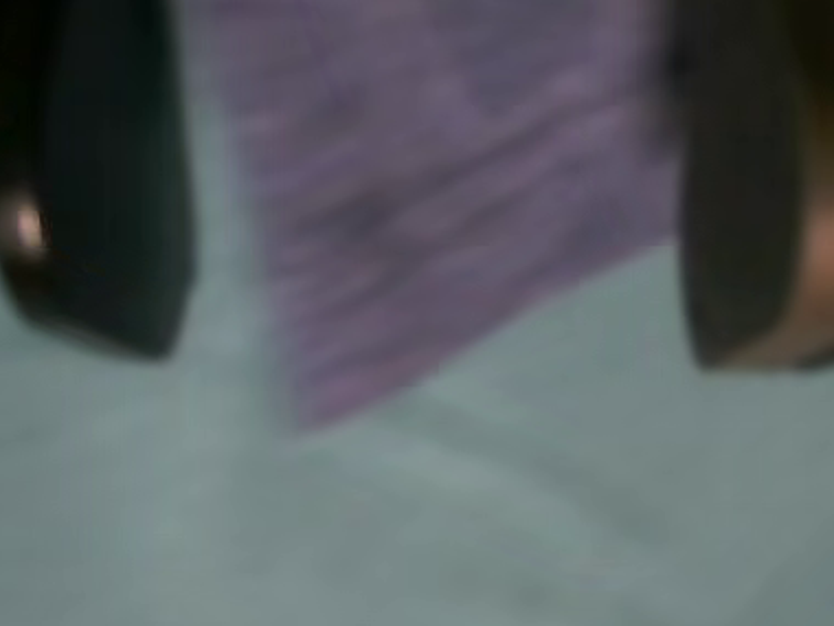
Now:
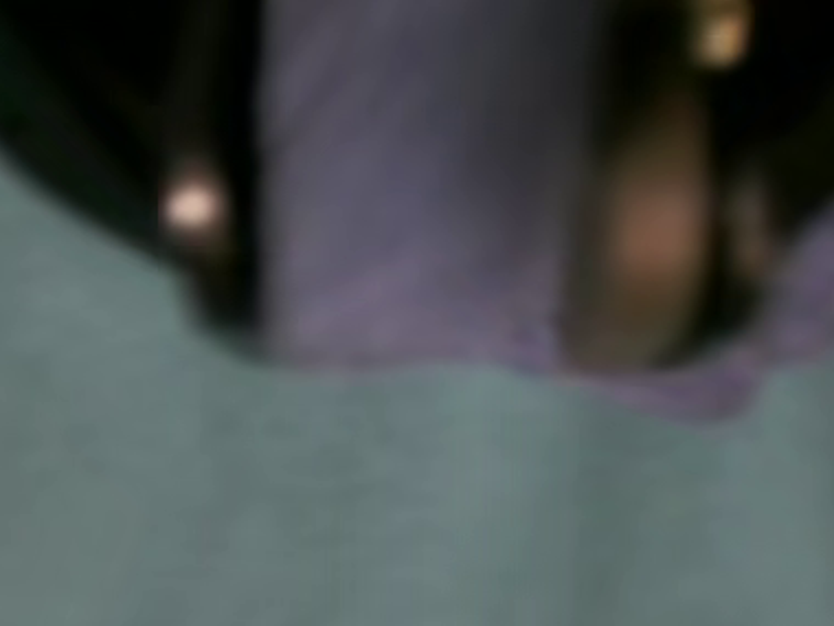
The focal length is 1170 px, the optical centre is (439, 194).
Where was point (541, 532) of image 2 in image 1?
out of view
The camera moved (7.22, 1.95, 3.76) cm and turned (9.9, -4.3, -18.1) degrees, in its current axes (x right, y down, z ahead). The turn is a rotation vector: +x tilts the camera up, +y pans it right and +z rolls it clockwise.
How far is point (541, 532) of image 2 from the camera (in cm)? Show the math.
Same point in image 1: out of view, so can't triangulate
Depth by eye ≈ 14.8 cm
